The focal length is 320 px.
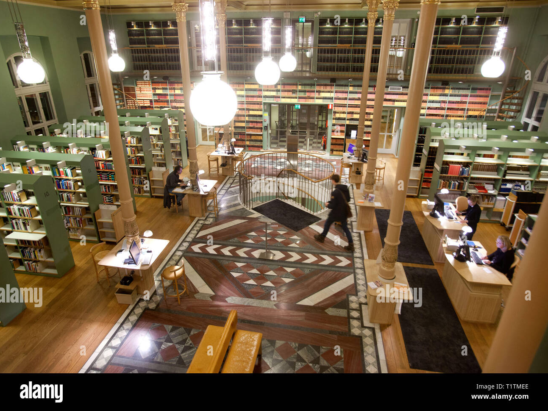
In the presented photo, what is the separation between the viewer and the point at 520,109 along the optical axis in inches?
465

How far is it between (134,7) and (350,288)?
583 inches

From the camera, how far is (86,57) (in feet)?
44.8

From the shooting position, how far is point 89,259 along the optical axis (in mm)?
7066

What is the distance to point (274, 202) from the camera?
8187 mm

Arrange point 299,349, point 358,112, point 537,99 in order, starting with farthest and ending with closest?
1. point 358,112
2. point 537,99
3. point 299,349

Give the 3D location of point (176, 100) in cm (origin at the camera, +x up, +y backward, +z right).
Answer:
(488, -1487, -456)

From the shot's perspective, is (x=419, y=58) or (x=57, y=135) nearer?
(x=419, y=58)

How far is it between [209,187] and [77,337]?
4.65 metres

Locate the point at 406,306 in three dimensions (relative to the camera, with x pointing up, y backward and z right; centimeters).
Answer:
(-182, -573, 238)

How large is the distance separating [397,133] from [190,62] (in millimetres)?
9901

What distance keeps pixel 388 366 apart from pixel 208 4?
5.14 metres

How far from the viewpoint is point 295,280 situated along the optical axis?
6370mm

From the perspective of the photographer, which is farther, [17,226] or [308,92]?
[308,92]

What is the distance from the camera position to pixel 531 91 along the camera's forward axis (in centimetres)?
1132

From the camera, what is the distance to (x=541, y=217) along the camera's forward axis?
4.19 feet

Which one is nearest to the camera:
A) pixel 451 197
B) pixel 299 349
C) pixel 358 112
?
pixel 299 349

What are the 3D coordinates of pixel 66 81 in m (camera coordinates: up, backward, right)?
(4.67, -12.09, -7.86)

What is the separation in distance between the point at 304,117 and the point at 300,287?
994cm

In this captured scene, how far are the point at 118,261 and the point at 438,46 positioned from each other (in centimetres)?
1341

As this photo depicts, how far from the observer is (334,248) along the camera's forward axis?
7.42m

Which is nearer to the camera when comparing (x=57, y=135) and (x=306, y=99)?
(x=57, y=135)

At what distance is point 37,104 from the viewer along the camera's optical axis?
11234 millimetres
